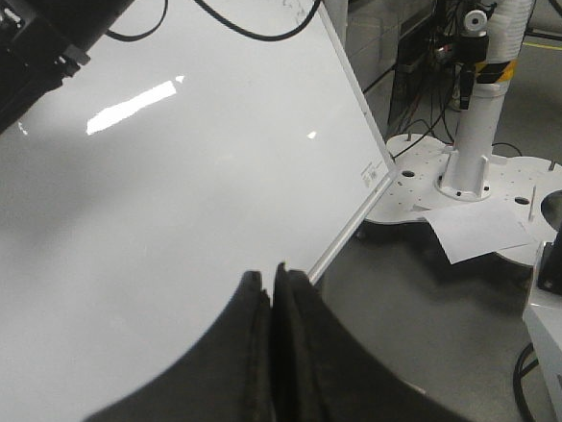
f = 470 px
please estimate depth for the surface at (82, 169)
Reply in plain English. -> Roughly 0.412 meters from the viewpoint.
Camera distance of the surface at (183, 84)? Reply in plain English. -> 0.502 meters.
distance from camera to the surface at (548, 202)? Reply in plain English. -> The camera is 2.048 meters from the surface at (548, 202).
What's the z-distance of the surface at (13, 279) from the camera? Reply in plain English. -> That's 0.362 meters.
Under 0.03 meters from the camera, the surface at (222, 392)? -> no
What is the depth separation between the surface at (56, 370) and the surface at (465, 180), the farther of the two? Reply in plain English. -> Estimated 1.575 meters.
